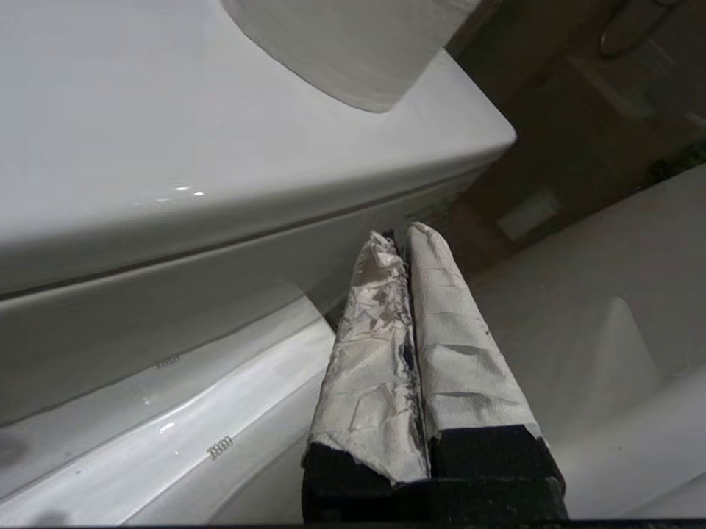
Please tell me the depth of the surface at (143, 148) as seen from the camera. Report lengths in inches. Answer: 6.5 in.
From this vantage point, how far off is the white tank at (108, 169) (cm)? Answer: 15.1 cm.
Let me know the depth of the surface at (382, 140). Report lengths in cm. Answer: 27.0 cm.
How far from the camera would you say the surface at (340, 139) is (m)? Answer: 0.245 m.
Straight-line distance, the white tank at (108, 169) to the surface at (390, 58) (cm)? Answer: 17.1 cm.
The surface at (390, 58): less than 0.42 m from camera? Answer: Yes.
